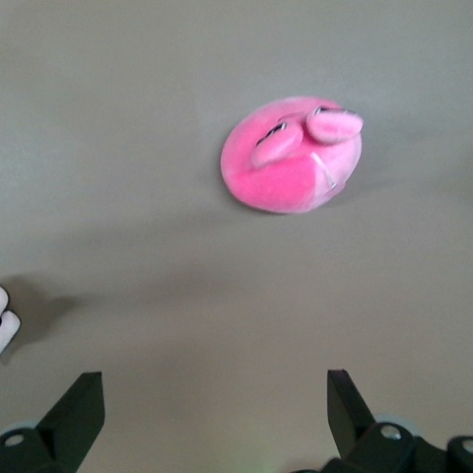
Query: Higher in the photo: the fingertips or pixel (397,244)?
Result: Pixel (397,244).
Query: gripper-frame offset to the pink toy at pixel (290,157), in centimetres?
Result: 7.2 cm to the right; 12.1 cm up; 30.0 cm forward.
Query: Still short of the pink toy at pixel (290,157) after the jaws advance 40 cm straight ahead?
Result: No.
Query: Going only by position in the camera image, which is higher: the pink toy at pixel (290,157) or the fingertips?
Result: The pink toy at pixel (290,157).
